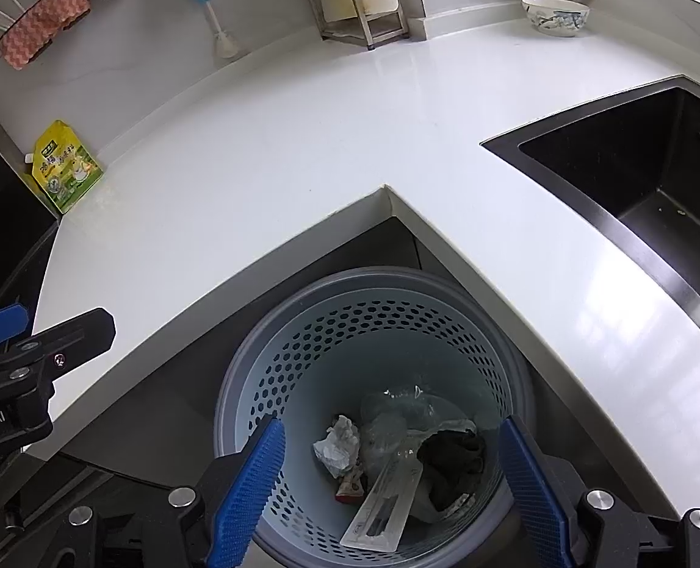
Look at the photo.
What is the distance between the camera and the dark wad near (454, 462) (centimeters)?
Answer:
39.3 centimeters.
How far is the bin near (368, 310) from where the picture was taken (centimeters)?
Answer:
37.1 centimeters.
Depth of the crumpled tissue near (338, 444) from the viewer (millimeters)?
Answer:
410 millimeters.
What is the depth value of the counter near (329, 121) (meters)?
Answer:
0.409 meters.
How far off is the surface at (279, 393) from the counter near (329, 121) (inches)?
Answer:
12.1 inches.
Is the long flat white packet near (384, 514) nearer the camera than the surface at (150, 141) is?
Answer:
Yep.
